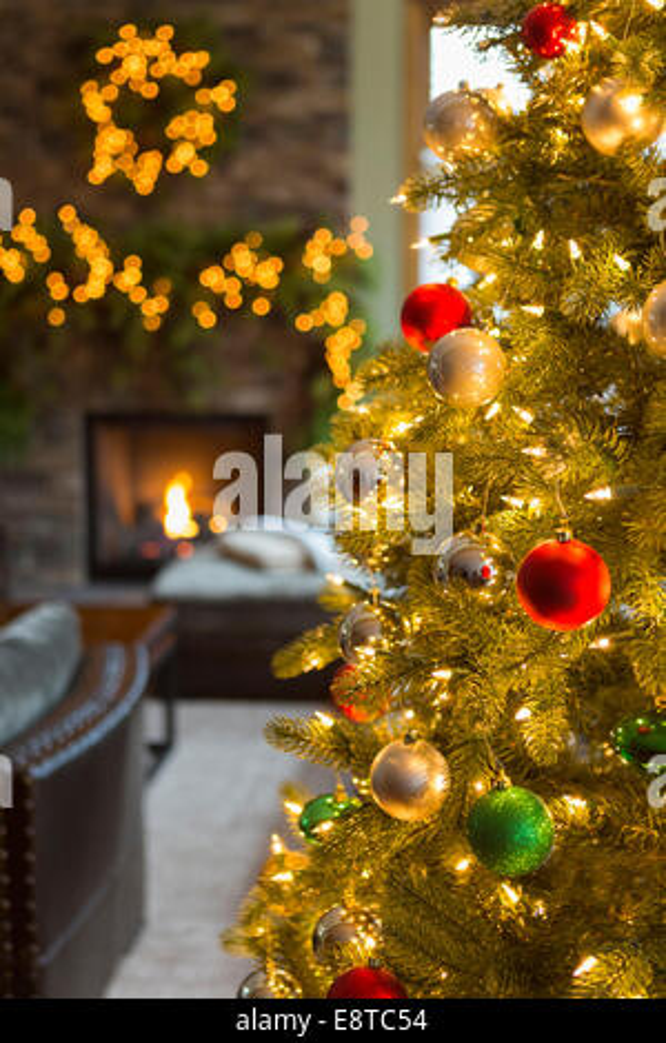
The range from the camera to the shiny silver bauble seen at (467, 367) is 1.4 m.
